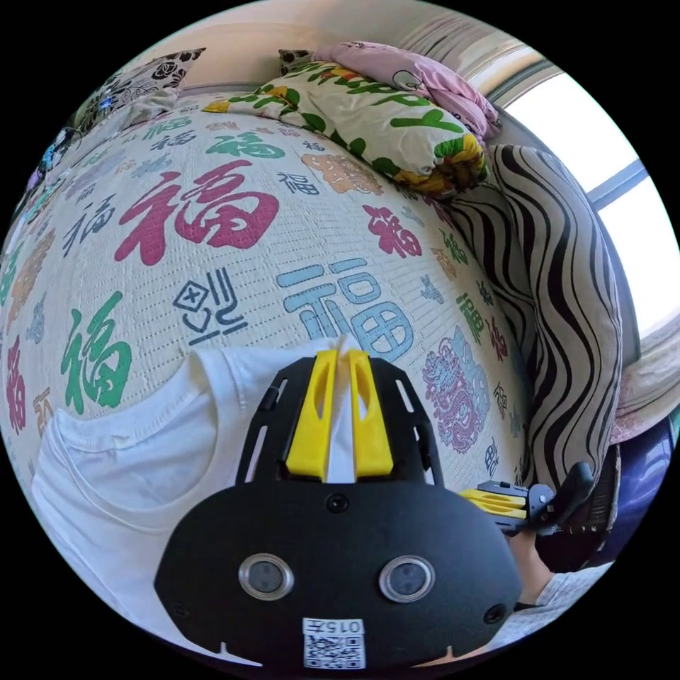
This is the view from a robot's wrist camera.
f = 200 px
The distance between the lens and the point at (226, 426) is 11.8 centimetres.
The Euclidean distance from the point at (368, 170) to the point at (472, 434) measures 56.3 centimetres.
With the point at (453, 435) set to zero depth, the point at (450, 363) sits at 3.5 centimetres.
The depth at the point at (282, 226) is 19.0 centimetres.
